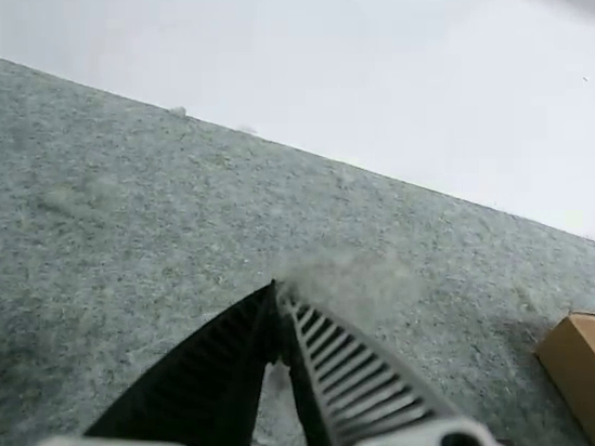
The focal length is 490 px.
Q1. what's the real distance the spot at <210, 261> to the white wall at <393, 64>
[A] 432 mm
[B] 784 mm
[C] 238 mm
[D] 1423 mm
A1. [C]

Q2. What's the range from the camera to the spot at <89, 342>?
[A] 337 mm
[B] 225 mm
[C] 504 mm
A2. [B]

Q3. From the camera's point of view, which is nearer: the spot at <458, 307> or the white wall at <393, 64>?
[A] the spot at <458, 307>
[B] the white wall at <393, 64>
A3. [A]

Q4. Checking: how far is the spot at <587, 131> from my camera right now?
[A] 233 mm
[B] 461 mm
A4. [B]

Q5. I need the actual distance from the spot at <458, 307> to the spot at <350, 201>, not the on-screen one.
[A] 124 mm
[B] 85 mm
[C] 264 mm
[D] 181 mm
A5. [A]

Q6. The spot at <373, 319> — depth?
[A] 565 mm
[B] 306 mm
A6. [B]

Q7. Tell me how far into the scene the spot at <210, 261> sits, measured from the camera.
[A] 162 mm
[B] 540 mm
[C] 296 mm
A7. [C]

